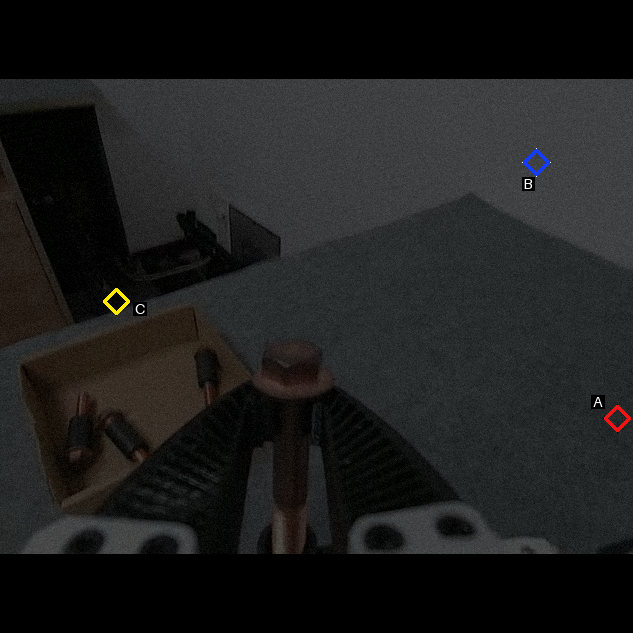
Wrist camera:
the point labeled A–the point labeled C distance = 153 centimetres.
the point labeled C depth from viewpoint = 159 centimetres.
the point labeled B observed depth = 63 centimetres.
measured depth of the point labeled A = 38 centimetres.
